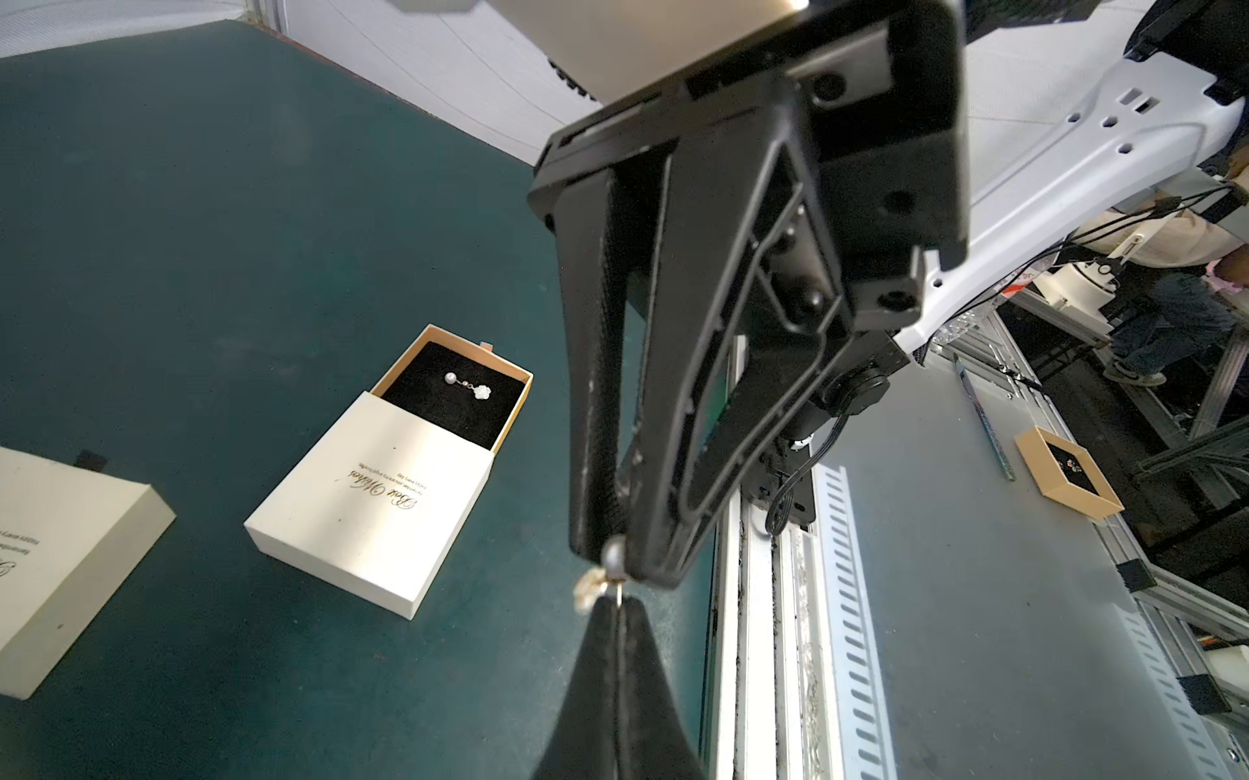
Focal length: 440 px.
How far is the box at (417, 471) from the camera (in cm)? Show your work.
Actual size ≈ 9.2 cm
Opposite edges: (332, 426), (475, 502)
Size in the image = √((475 - 332)² + (502 - 426)²) = 162 px
Depth = focal length × actual size / size in the image = 440 × 9.2 / 162 = 25.0 cm
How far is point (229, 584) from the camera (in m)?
0.225
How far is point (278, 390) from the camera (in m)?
0.291
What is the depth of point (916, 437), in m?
0.516
